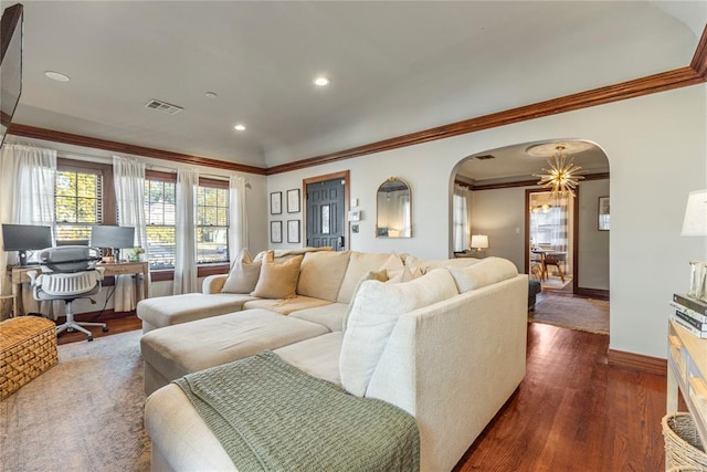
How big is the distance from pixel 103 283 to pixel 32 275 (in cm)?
98

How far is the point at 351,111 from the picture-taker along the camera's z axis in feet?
13.6

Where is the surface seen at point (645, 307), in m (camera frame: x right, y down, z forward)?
(2.45, 0.60, 2.69)

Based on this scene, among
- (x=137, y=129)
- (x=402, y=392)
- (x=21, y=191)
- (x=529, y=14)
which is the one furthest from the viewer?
(x=137, y=129)

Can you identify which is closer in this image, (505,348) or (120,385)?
(505,348)

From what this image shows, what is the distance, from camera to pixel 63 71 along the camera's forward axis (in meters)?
2.97

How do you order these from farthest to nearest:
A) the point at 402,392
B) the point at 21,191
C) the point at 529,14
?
the point at 21,191
the point at 529,14
the point at 402,392

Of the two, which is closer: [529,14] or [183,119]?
[529,14]

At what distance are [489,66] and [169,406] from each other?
3527 millimetres

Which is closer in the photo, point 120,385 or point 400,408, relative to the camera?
point 400,408

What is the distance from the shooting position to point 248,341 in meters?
2.00

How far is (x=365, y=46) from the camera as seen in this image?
2686 millimetres

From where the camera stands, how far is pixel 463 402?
1.49 m

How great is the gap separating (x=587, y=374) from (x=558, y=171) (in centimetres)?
351

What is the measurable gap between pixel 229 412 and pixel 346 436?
16.4 inches

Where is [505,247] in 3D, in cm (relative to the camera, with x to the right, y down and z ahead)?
(342, 25, 721)

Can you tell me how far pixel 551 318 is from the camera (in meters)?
4.39

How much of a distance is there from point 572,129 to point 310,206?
12.6 ft

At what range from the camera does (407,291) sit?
1326 mm

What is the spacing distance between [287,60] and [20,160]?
137 inches

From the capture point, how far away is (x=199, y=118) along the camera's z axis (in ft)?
14.0

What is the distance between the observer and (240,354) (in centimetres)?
187

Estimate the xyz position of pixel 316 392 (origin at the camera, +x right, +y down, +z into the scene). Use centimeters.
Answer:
(-15, 62, 126)
